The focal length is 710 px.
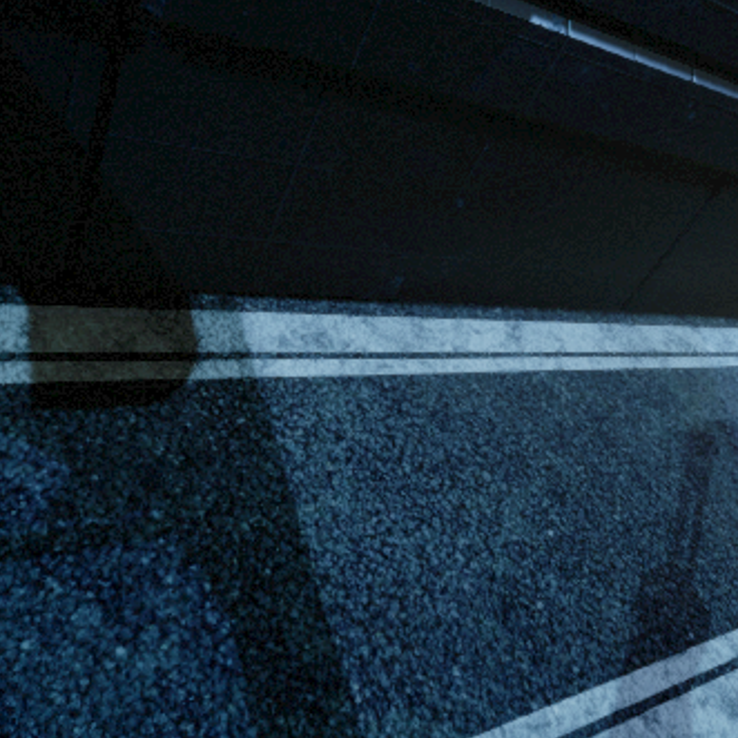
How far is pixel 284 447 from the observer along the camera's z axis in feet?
17.7

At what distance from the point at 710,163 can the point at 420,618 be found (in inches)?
195

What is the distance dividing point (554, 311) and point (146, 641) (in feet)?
17.9

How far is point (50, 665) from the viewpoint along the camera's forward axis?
403cm

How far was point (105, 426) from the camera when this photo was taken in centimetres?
501

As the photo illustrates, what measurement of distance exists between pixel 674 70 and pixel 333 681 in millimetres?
5136

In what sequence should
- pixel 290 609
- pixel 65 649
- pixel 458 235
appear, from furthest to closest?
pixel 458 235
pixel 290 609
pixel 65 649

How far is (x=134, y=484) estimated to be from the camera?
190 inches

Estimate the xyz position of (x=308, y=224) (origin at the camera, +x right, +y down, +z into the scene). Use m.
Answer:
(-0.45, -1.19, 5.81)

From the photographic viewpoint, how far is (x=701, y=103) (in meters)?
5.75

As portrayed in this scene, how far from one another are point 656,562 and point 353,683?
2.94m

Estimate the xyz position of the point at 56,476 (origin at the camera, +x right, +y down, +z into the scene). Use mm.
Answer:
(-1808, 601, 4682)

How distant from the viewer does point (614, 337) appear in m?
8.12

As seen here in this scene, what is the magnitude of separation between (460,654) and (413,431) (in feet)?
5.82

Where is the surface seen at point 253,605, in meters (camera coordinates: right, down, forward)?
(-0.64, 1.37, 4.57)

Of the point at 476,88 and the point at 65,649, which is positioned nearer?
the point at 65,649

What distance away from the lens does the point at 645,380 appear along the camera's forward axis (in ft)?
25.5

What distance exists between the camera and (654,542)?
6118mm

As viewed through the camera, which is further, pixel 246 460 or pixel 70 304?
pixel 70 304

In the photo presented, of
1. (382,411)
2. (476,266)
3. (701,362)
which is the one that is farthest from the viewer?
(701,362)

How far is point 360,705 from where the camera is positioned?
4399mm

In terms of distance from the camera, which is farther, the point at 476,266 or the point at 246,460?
the point at 476,266

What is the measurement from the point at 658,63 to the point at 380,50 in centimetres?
244
